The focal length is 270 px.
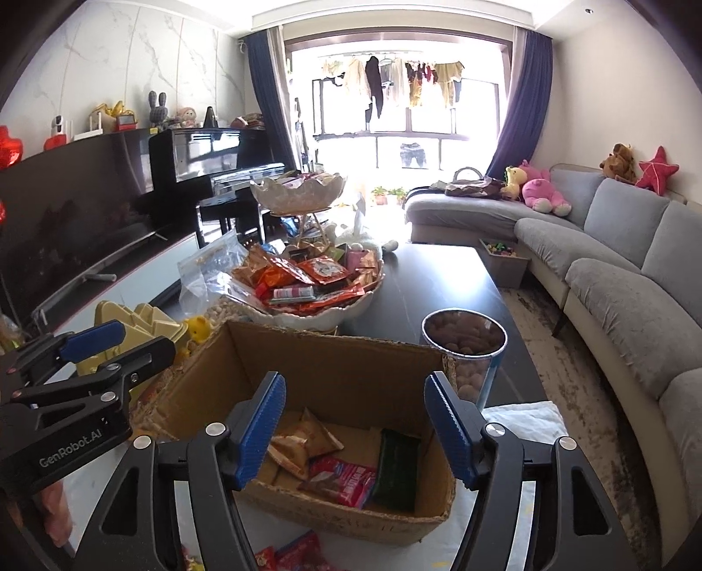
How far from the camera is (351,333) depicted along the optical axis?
1.645 ft

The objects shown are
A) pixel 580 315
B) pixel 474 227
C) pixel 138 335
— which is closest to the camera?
pixel 138 335

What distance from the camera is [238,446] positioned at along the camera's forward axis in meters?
0.07

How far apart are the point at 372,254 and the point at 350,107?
360.1 centimetres

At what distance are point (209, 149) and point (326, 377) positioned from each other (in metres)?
2.07

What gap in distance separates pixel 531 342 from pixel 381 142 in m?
3.55

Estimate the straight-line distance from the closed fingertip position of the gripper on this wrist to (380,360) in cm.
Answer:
11.6

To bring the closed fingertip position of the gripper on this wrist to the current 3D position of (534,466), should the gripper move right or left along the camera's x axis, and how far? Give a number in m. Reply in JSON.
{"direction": "right", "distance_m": 0.054}

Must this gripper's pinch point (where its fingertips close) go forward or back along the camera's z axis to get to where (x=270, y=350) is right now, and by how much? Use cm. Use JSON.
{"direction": "forward", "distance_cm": 14.4}

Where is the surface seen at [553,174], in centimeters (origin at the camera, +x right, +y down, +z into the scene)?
(182.9, -118.1, 179.2)

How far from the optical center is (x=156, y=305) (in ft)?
3.86

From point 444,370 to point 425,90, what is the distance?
348.5cm

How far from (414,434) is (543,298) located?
1480 mm

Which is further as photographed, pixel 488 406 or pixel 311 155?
pixel 311 155

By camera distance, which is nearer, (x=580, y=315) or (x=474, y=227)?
(x=580, y=315)

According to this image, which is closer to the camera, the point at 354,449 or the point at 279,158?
the point at 354,449

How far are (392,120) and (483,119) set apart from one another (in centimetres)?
134.6

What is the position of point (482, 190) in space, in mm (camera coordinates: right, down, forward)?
(959, -841, 1745)

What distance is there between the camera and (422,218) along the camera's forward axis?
169.6 cm

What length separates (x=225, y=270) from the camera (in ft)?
1.71

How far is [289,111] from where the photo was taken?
208.7cm

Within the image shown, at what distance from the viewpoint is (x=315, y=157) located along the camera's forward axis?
363.6cm

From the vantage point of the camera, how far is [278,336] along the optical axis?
0.26m

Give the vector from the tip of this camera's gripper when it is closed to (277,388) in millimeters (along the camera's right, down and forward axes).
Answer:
(-33, -1, -24)

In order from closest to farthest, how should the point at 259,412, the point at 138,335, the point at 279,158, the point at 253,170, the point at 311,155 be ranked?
the point at 259,412 < the point at 138,335 < the point at 253,170 < the point at 279,158 < the point at 311,155

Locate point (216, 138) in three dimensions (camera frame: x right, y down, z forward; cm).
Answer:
(-106.4, -126.5, 160.2)

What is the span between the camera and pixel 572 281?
0.84 metres
